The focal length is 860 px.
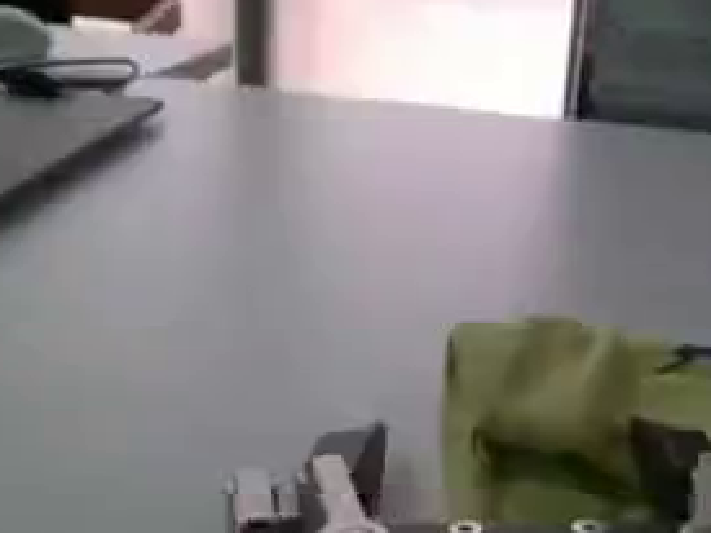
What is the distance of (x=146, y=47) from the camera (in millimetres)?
810

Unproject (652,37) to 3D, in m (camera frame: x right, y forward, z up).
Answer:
(0.508, 1.392, 0.391)

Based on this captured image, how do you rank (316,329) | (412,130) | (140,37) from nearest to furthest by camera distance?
(316,329) → (412,130) → (140,37)

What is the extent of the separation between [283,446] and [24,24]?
61.8 centimetres

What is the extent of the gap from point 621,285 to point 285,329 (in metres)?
0.14

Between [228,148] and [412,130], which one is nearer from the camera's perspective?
[228,148]

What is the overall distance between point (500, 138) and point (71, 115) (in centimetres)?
26.5

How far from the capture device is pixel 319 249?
1.232ft

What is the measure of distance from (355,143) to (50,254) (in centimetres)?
22.3

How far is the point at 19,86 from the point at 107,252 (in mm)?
250

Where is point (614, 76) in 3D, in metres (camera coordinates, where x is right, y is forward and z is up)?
(0.358, 1.136, 0.263)

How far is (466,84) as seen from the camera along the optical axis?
1.74 m

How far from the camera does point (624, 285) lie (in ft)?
1.14

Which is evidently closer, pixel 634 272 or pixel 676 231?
pixel 634 272

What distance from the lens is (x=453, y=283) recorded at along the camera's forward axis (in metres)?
0.35

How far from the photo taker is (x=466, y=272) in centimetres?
35.5

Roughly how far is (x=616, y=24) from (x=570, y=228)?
1150 millimetres

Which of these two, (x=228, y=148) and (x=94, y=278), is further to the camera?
(x=228, y=148)

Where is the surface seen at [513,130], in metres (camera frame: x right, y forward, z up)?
(0.111, 0.585, 0.095)

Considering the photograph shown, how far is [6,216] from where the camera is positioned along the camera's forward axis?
15.81 inches

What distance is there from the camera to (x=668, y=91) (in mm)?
1090

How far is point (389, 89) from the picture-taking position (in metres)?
1.80

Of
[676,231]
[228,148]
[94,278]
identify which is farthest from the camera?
[228,148]
